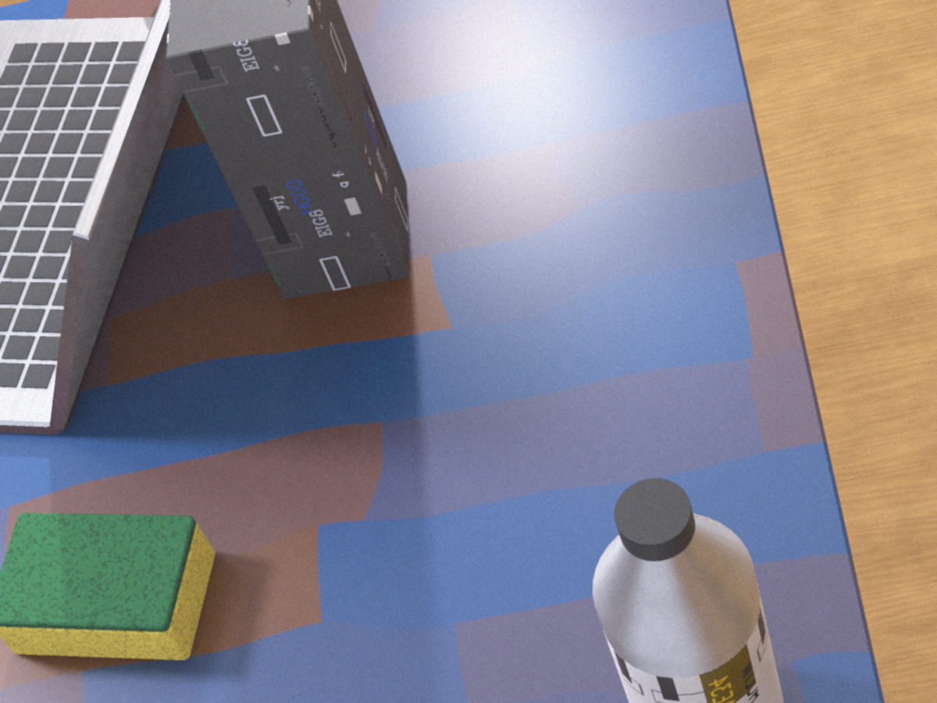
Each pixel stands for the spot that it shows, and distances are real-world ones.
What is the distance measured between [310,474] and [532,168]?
8.90 inches

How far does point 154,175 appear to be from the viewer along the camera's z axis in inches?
47.66

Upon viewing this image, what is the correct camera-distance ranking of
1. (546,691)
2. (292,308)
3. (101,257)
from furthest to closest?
(292,308)
(101,257)
(546,691)

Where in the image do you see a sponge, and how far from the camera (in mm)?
(104, 585), 1006 mm

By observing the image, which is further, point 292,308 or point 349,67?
point 292,308

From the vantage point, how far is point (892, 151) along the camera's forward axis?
2203 mm

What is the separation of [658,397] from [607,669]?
6.14 inches

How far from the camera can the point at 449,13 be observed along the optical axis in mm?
1243

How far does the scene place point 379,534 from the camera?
1032 mm

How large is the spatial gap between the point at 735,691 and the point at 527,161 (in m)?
0.409

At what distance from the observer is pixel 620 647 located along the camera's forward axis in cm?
82.4

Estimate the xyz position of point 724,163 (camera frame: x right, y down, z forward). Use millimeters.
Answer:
(142, -104, 1124)

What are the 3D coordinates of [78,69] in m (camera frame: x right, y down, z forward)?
(-0.245, -0.177, 1.269)

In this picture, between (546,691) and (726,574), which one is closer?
(726,574)

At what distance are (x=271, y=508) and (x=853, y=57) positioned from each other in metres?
1.413

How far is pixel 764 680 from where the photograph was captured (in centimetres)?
86.2

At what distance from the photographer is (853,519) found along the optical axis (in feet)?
6.396

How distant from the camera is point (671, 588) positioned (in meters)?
0.794
